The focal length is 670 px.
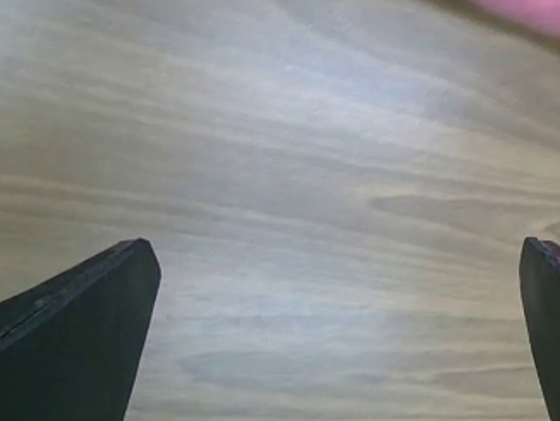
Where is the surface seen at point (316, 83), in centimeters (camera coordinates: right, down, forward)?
(1.4, -4.7, 24.5)

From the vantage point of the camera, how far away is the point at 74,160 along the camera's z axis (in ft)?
0.712

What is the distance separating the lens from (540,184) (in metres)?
0.297

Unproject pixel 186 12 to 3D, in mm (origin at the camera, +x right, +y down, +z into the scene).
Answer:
(-30, -65, 222)

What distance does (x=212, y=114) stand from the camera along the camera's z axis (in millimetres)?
232

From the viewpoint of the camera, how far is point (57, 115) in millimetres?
213

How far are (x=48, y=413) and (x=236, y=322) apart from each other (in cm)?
14.2

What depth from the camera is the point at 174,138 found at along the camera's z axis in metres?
0.228

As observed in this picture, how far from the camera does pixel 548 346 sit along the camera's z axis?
13.1 centimetres

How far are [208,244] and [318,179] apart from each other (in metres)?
0.047

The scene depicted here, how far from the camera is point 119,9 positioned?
0.214 meters

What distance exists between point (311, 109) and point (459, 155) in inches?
2.82

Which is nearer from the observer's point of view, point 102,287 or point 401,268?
point 102,287

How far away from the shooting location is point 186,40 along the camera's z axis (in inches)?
8.82

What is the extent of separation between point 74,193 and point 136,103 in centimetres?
3.4

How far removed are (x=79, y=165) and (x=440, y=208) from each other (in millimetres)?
142

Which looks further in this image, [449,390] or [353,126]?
[449,390]

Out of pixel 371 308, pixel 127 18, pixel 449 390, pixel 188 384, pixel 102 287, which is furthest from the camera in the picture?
pixel 449 390

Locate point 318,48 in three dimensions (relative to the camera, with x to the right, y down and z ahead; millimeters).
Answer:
(14, -59, 243)

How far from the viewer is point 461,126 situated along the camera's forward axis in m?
0.274

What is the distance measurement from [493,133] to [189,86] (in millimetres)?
134

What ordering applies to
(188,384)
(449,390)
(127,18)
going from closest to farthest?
1. (127,18)
2. (188,384)
3. (449,390)

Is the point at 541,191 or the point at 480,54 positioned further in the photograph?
the point at 541,191
